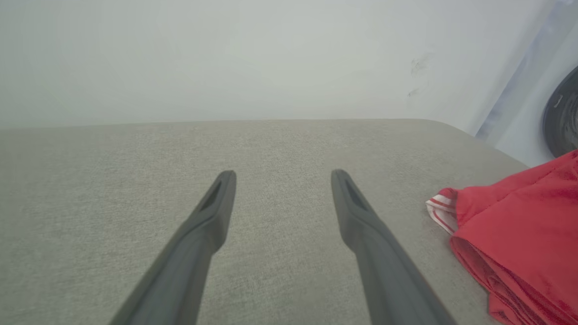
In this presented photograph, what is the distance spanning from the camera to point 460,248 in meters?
0.23

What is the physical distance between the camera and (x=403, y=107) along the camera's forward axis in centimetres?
79.5

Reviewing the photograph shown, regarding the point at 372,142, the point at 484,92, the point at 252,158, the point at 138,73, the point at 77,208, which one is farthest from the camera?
the point at 484,92

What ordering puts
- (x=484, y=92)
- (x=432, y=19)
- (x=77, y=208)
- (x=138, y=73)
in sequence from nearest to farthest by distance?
(x=77, y=208) < (x=138, y=73) < (x=432, y=19) < (x=484, y=92)

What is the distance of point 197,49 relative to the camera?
0.49 meters

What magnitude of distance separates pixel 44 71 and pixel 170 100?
0.22 meters

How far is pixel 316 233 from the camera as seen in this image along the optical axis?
0.756ft

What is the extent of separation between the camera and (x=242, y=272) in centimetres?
18.9

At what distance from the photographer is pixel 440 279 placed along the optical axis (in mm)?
212

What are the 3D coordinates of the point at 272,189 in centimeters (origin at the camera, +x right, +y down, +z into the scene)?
(-1.8, 3.0, 27.3)

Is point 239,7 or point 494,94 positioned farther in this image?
point 494,94

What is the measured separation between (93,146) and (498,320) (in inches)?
18.07

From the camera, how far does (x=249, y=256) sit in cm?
20.1

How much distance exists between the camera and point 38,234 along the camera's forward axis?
7.31 inches

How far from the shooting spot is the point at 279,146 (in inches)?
14.10

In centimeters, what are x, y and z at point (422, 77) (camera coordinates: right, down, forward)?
(42.4, -27.3, 75.5)

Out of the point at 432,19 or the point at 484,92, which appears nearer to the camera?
the point at 432,19

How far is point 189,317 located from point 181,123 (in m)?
0.38

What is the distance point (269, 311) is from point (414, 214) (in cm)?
19.4

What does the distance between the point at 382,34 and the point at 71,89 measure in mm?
713

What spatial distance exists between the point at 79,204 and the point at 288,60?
1.617 ft

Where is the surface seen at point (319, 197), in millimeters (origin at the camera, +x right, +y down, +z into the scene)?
(35, 40, 273)

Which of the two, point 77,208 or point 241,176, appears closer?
point 77,208
